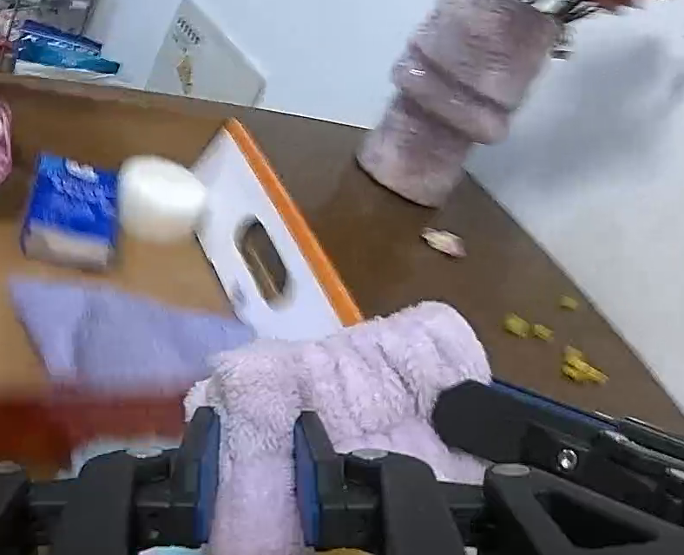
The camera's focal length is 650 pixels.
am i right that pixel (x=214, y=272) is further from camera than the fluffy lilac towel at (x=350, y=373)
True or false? true
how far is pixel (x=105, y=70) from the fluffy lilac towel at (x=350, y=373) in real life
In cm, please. about 167.0 centimeters
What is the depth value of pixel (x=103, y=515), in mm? about 78 millimeters
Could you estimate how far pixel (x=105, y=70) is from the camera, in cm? about 160.1 centimeters
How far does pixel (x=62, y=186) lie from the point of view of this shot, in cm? about 35.8 centimeters
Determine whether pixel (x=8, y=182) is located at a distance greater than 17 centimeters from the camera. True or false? true
